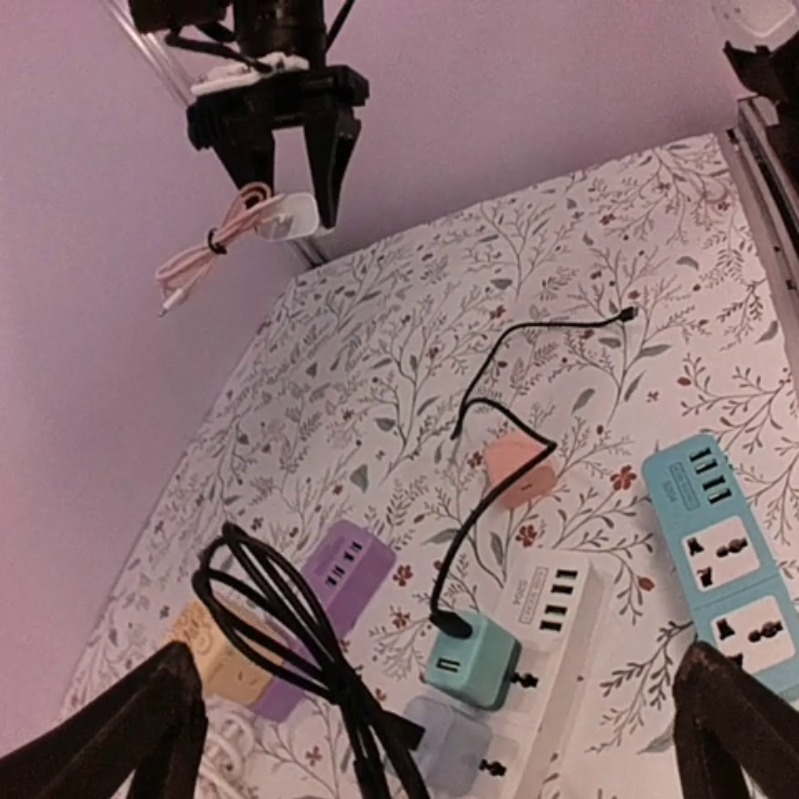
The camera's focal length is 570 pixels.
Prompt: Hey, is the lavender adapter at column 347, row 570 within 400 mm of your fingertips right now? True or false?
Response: True.

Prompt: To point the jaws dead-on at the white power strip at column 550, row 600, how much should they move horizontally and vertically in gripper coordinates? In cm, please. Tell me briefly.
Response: Move the gripper 6.1 cm right and 13.8 cm down.

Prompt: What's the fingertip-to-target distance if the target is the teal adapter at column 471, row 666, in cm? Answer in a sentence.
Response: Measured at the fingertips, my distance to the teal adapter at column 471, row 666 is 16.6 cm.

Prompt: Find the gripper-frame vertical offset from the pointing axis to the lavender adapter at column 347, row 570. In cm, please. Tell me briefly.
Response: You'd move 18.7 cm down.

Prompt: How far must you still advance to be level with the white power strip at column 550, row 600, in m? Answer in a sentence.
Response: The gripper's remaining advance to be level with the white power strip at column 550, row 600 is 0.154 m.

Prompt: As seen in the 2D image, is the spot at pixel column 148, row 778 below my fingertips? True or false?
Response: True.

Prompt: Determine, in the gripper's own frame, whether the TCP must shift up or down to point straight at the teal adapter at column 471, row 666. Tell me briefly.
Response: Move the gripper down.

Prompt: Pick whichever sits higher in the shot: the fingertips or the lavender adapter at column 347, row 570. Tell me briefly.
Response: The lavender adapter at column 347, row 570 is higher in the shot.

